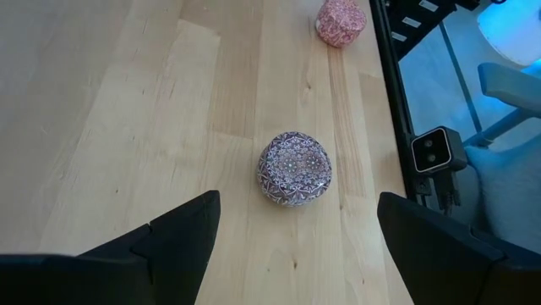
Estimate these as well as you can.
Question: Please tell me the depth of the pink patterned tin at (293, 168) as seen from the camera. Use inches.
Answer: Close to 9.1 inches.

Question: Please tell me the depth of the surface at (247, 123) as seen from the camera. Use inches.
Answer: Close to 11.0 inches.

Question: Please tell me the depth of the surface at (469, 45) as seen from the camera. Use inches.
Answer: Close to 97.6 inches.

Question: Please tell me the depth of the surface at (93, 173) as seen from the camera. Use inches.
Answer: Close to 8.3 inches.

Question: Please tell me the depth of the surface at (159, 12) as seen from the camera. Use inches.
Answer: Close to 11.7 inches.

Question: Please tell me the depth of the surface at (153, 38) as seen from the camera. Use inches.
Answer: Close to 11.1 inches.

